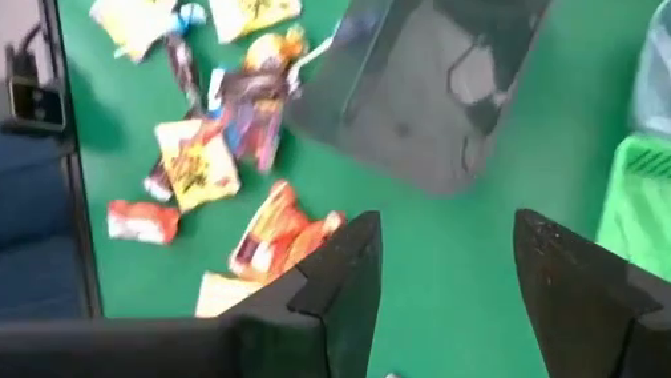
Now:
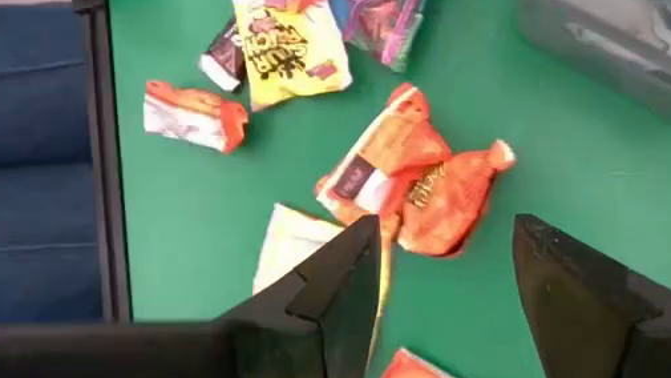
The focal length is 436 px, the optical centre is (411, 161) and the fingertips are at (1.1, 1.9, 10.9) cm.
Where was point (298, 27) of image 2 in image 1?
[203, 155]
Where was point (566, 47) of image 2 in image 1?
[360, 153]
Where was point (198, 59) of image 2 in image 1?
[142, 182]
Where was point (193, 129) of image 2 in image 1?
[141, 231]
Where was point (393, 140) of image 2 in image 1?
[271, 219]
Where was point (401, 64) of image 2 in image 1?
[270, 171]
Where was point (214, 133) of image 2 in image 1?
[156, 231]
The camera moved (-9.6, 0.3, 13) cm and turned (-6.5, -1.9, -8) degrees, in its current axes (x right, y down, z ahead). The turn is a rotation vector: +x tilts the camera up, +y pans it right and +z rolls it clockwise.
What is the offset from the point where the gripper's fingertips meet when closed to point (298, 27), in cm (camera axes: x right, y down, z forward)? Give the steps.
In image 1: (203, 155)
Lens distortion: small
Without the rotation = (203, 155) rotated by (6.5, 1.9, 8) degrees = (224, 78)
Shift in x = 224 - 298 = -74 px
Pixels from centre = 224 - 411 = -187 px
Depth = (focal length × move right - pixels from centre × move ahead) / shift = (436 × (-9.6) - (-187) × 13) / (-74) = (-4185.6 - (-2431)) / (-74) = -1754.6 / (-74) = 23.7 cm
Right of the camera = (x - centre x) × depth / focal length = (298 - 411) × 23.7 / 436 = -6.1 cm
Down from the camera = (y - centre y) × depth / focal length = (27 - 161) × 23.7 / 436 = -7.3 cm
From the fingertips = (right, down, depth) - fingertips = (-6.1, -7.3, 23.7) - (1.1, 1.9, 10.9) = (-7.2, -9.2, 12.8) cm
Would closing now pinch that exact spot? no
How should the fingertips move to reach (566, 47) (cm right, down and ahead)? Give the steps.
In image 1: (360, 153)
Lens distortion: small
Without the rotation = (360, 153) rotated by (6.5, 1.9, 8) degrees = (379, 97)
Shift in x = 379 - 566 = -187 px
Pixels from centre = 379 - 411 = -32 px
Depth = (focal length × move right - pixels from centre × move ahead) / shift = (436 × (-9.6) - (-32) × 13) / (-187) = (-4185.6 - (-416)) / (-187) = -3769.6 / (-187) = 20.2 cm
Right of the camera = (x - centre x) × depth / focal length = (566 - 411) × 20.2 / 436 = 7.2 cm
Down from the camera = (y - centre y) × depth / focal length = (47 - 161) × 20.2 / 436 = -5.3 cm
From the fingertips = (right, down, depth) - fingertips = (7.2, -5.3, 20.2) - (1.1, 1.9, 10.9) = (6.1, -7.2, 9.3) cm
Would closing now pinch that exact spot? no
